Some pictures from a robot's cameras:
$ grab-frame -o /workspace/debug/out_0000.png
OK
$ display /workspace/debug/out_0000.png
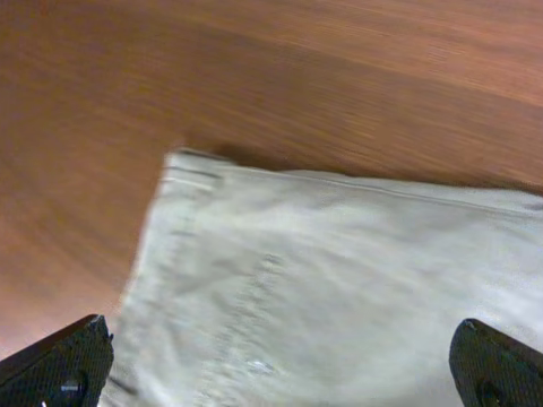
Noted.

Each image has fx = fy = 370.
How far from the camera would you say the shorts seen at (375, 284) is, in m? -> 0.260 m
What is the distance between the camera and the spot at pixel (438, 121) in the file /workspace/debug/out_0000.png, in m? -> 0.276 m
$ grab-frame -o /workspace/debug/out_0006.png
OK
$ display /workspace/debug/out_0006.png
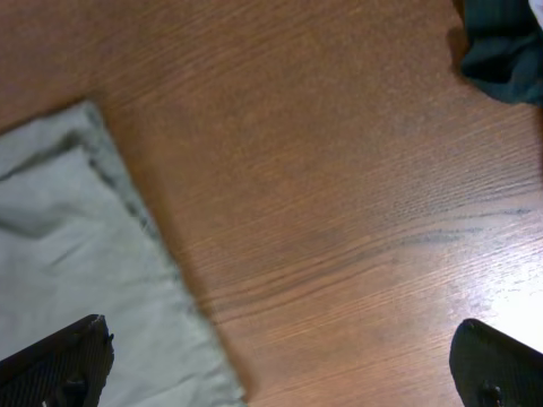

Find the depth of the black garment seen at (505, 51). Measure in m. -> 0.219 m
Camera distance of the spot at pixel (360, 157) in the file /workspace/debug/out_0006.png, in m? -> 0.254 m
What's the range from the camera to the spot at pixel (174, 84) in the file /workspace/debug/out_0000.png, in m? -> 0.376 m
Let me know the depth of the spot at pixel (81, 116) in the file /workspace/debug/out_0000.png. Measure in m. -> 0.408 m
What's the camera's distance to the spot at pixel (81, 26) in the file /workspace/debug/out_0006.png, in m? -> 0.256 m
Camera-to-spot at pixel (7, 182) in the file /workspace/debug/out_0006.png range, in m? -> 0.287 m
